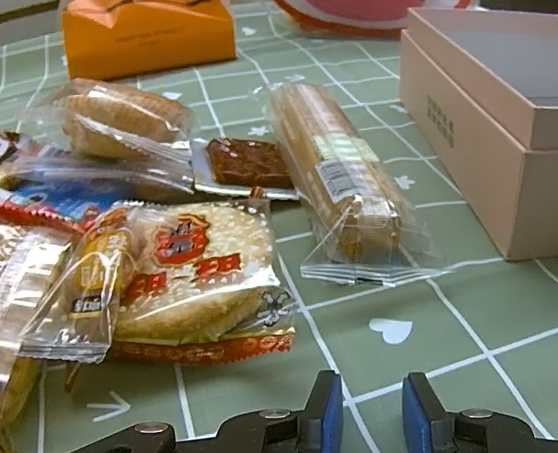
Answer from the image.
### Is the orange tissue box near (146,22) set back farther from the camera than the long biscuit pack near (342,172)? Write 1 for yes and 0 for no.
1

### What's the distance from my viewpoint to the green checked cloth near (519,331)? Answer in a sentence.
The green checked cloth near (519,331) is at a depth of 18.5 centimeters.

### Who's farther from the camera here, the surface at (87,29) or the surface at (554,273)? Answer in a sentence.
Depth comparison of the surface at (87,29) and the surface at (554,273): the farther is the surface at (87,29).

